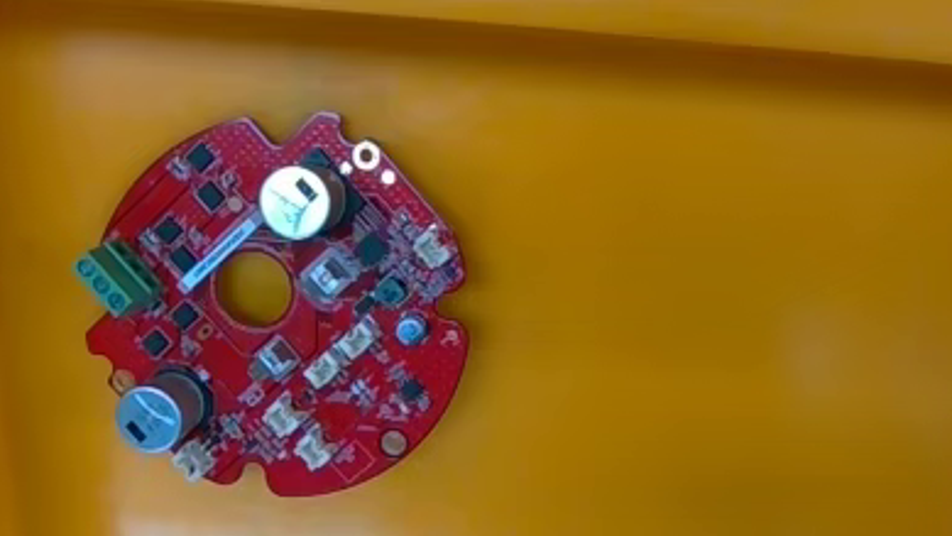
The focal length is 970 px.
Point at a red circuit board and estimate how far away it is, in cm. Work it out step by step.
Pixel: (383, 405)
Edges: (157, 163), (406, 453)
Span in pixels = sqrt((406 - 157)**2 + (453 - 163)**2) = 382 px
Actual span ~ 9.0 cm
Depth = focal length * actual span / span in pixels = 970 * 9.0 / 382 = 22.9 cm
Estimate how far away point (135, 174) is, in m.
0.228
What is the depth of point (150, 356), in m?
0.236
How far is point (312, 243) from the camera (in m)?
0.226
